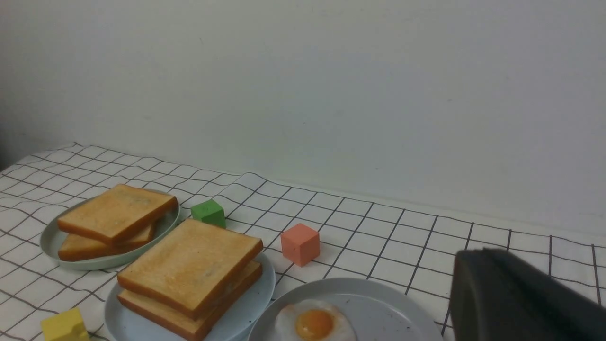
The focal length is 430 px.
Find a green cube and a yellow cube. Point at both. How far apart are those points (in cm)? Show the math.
Green cube: at (207, 211), depth ≈ 60.3 cm
Yellow cube: at (64, 328), depth ≈ 42.5 cm
Gap in the image plane ≈ 14.1 cm
Depth gap = 60.3 - 42.5 = 17.8 cm
Distance = √(gap in the image plane² + depth gap²) = √(14.1² + 17.8²) = 22.7 cm
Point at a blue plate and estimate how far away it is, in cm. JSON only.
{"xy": [127, 323], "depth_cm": 46.9}
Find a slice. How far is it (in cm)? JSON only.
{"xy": [182, 273], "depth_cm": 46.7}
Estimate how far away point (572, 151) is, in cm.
52.7
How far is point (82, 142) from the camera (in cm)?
92.4
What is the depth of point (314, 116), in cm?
65.6
